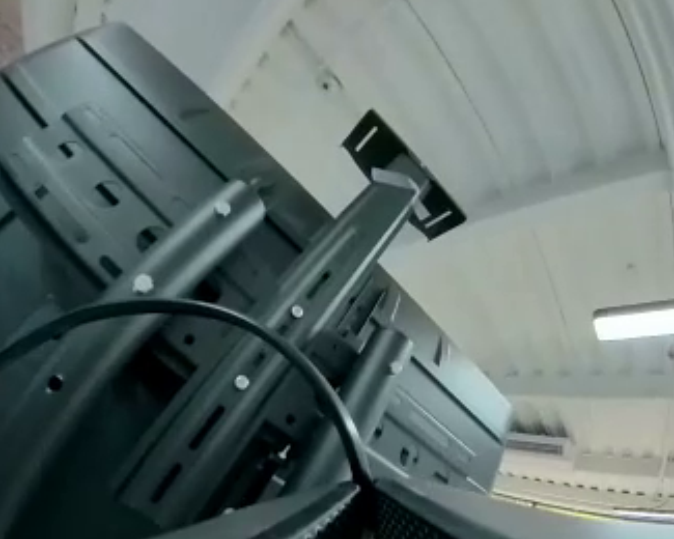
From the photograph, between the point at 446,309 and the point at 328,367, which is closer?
the point at 328,367

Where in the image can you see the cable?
[210,309]

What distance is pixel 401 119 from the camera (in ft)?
5.62

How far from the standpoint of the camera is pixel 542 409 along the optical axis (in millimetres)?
2776

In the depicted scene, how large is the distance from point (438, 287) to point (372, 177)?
2136mm

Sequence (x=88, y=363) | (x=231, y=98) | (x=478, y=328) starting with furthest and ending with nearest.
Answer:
(x=478, y=328)
(x=231, y=98)
(x=88, y=363)

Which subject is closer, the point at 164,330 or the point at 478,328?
the point at 164,330

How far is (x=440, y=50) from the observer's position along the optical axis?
135.3 centimetres

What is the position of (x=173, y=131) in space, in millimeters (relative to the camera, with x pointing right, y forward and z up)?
(-248, 445, 213)

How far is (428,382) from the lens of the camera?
20.30 inches

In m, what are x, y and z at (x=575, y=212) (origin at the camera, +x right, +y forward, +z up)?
(1.133, 1.274, 0.314)

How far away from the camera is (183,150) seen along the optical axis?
44.0cm

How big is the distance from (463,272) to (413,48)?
58.41 inches

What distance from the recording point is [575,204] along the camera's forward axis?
1.25 m

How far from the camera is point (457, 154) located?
5.510 ft

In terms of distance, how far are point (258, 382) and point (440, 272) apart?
2.22 m

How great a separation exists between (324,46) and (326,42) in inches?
1.08

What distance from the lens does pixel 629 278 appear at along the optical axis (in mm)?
1456
